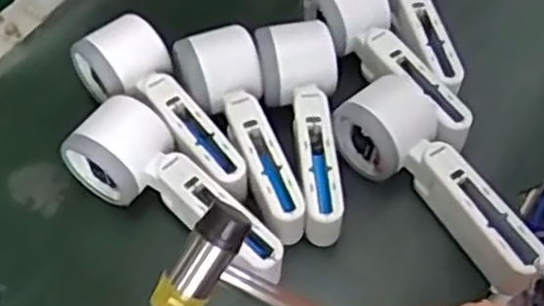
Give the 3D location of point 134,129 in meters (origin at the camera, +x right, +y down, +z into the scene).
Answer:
(-0.092, -0.016, 0.492)

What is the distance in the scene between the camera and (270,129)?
1.599 feet

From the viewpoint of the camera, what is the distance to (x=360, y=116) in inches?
18.78

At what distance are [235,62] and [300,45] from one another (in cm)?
5.0

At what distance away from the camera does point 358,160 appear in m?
0.509

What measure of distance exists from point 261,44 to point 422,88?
11.9cm

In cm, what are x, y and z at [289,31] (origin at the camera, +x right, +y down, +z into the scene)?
(1.3, -8.9, 53.1)

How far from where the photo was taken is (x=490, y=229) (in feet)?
1.459

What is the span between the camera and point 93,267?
48.3 cm

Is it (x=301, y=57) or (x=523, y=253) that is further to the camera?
(x=301, y=57)

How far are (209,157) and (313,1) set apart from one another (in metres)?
0.158

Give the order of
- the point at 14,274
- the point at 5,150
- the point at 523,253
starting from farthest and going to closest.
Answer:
the point at 5,150 → the point at 14,274 → the point at 523,253

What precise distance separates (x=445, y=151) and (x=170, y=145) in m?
0.182

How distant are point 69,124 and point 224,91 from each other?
124 millimetres

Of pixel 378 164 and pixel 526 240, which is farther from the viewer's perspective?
pixel 378 164

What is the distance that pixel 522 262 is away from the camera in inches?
17.09

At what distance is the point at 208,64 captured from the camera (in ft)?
1.687

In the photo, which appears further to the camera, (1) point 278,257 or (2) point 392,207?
(2) point 392,207

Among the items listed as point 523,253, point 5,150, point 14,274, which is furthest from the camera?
point 5,150

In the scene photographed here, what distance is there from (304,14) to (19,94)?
8.93 inches

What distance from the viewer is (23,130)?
546 millimetres

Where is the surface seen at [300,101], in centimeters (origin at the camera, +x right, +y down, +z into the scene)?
(2.0, -3.5, 50.0)

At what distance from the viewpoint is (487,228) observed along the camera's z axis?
44.6cm
